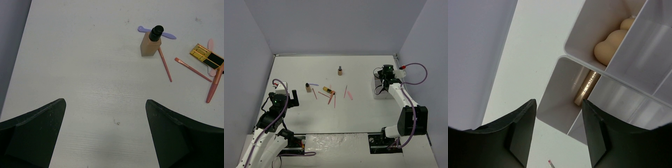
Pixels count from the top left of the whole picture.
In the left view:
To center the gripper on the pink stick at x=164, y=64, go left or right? right
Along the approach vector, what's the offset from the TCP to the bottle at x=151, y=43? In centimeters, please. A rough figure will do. 17 cm
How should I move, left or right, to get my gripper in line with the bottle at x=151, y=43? right
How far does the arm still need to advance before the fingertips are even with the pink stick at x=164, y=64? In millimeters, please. 179 mm
